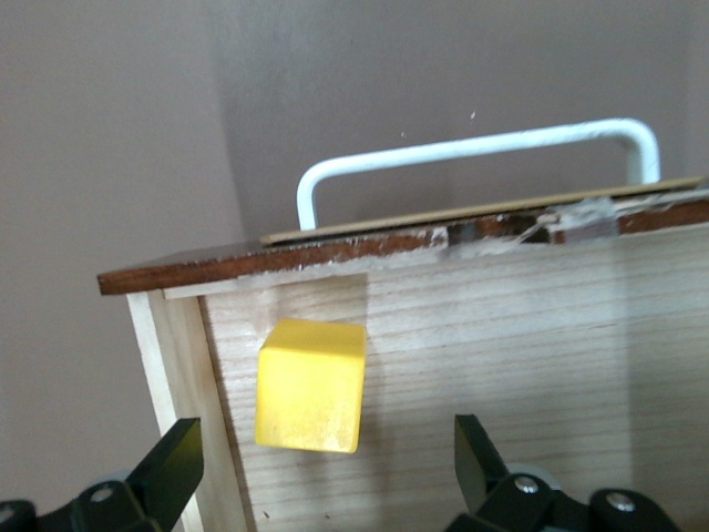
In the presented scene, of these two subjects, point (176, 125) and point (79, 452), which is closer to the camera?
point (176, 125)

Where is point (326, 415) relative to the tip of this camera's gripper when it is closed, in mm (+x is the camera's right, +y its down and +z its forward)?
(-3, 6, 28)

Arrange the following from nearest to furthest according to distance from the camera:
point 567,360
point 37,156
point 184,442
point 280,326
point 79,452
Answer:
point 184,442, point 280,326, point 567,360, point 37,156, point 79,452

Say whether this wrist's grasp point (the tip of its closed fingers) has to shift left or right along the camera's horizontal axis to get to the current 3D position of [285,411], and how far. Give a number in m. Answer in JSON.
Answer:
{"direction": "left", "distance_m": 0.021}

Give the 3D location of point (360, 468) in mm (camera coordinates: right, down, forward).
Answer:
(2, 121, 258)

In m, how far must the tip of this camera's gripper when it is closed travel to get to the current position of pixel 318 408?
0.028

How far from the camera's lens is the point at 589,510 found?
10.0cm

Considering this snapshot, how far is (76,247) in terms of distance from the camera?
1.142 feet

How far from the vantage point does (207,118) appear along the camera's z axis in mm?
323

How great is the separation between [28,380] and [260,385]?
313 mm

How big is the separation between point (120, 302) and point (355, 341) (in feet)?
0.813

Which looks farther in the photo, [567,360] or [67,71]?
[67,71]

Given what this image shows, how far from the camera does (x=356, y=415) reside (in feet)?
0.631

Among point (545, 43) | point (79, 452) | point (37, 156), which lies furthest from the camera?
point (79, 452)

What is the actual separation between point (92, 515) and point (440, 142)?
0.984 feet

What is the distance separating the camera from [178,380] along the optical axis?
20.1 cm

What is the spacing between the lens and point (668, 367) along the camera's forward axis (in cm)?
24.3

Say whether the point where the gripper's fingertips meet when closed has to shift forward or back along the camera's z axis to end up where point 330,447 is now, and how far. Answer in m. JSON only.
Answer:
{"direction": "forward", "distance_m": 0.030}

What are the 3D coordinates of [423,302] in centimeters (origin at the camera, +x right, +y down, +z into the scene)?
(3.6, 1.9, 23.6)

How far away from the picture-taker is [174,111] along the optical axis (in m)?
0.322

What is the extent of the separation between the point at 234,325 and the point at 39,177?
0.760 feet

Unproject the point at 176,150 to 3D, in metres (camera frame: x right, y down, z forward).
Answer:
(-0.139, -0.091, 0.329)

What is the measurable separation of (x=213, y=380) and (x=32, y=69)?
0.277 meters

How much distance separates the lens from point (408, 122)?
1.053 ft

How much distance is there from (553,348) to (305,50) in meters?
0.262

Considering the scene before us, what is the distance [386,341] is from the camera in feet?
0.790
